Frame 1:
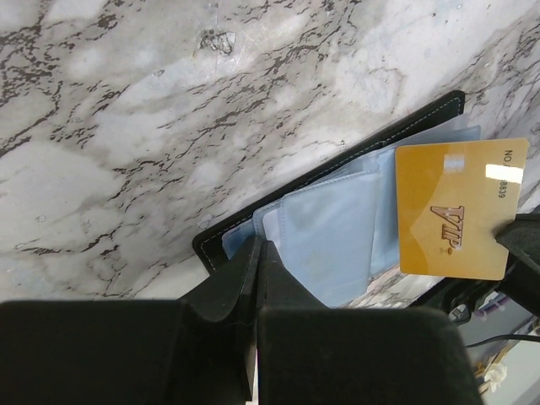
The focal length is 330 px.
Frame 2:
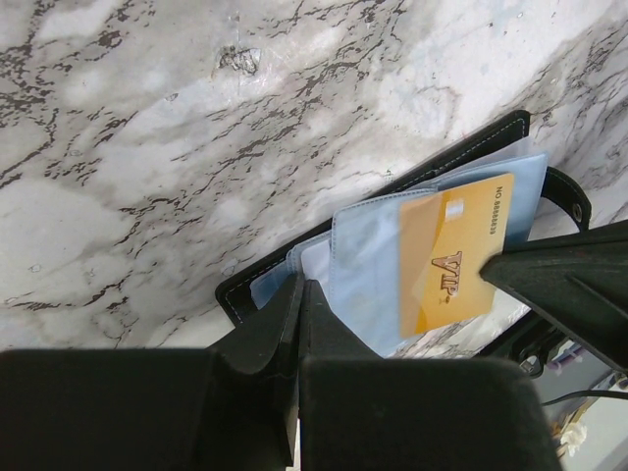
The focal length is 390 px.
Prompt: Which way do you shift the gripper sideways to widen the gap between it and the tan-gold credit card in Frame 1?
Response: left

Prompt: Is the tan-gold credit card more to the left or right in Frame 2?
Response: right

